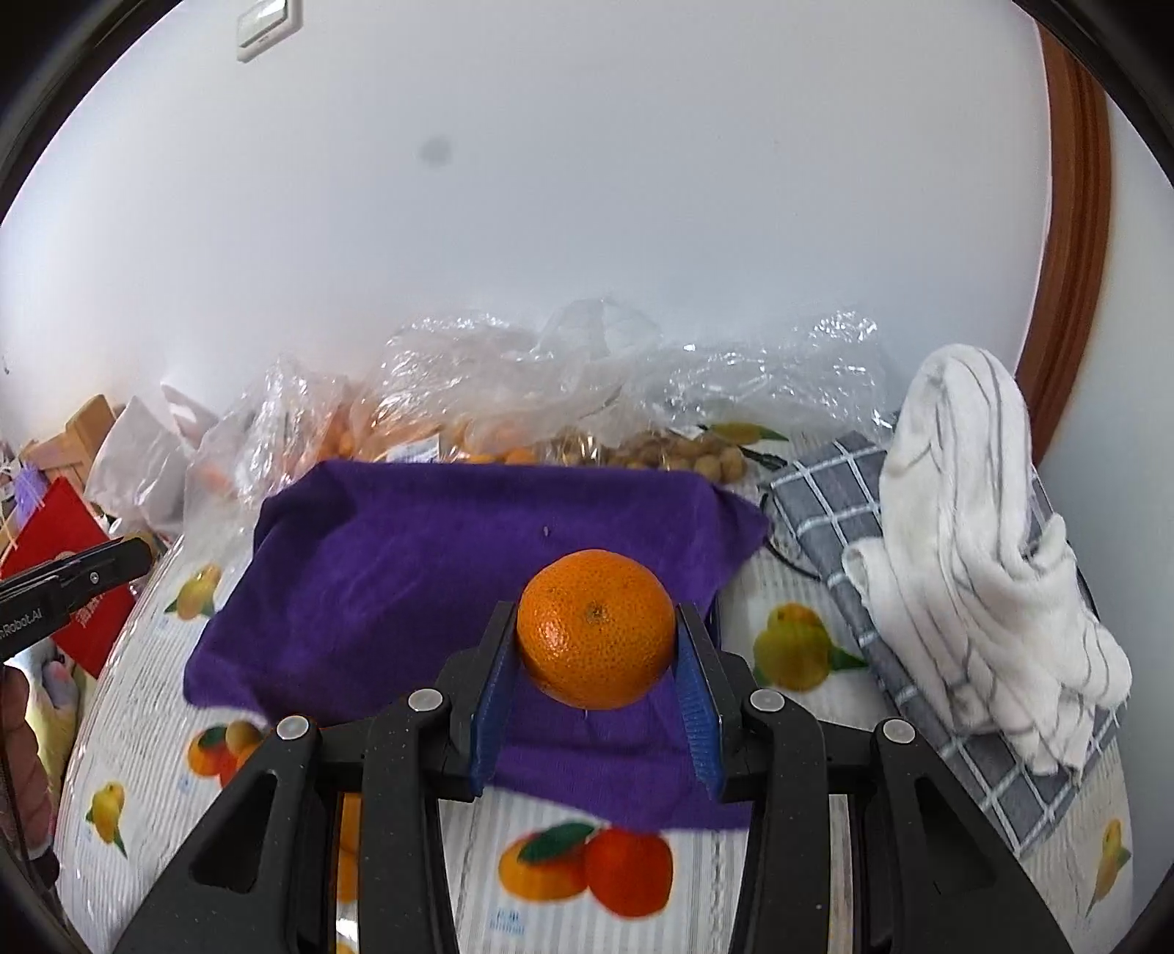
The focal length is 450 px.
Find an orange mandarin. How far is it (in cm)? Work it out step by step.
Position in the image: (596, 637)
Opposite edges: (516, 630), (675, 630)
Apparent span = 675 − 516 = 159 px
Physical span ≈ 3.8 cm
Depth = focal length × physical span ÷ apparent span = 450 × 3.8 ÷ 159 = 10.8 cm
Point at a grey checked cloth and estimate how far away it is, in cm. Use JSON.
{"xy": [830, 500], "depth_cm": 28.2}
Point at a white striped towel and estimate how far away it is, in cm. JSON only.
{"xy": [976, 544], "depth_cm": 17.9}
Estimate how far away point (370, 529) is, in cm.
33.9
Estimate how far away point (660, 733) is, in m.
0.21
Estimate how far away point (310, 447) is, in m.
0.36
